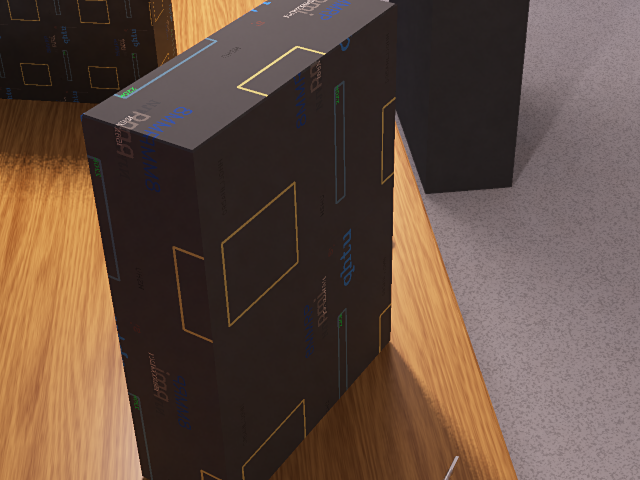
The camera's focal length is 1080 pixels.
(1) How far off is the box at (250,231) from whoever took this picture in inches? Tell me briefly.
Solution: Its depth is about 18.5 inches.
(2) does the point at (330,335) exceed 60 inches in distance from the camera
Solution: no
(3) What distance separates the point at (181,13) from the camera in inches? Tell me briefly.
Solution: The depth is 41.1 inches.
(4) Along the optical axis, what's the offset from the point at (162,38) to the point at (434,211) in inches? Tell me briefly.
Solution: About 56.4 inches.
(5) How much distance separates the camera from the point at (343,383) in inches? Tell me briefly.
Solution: 23.9 inches.
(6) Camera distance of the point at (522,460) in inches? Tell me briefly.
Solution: 68.1 inches or so.
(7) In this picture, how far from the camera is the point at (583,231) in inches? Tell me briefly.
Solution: Somewhere near 88.1 inches.
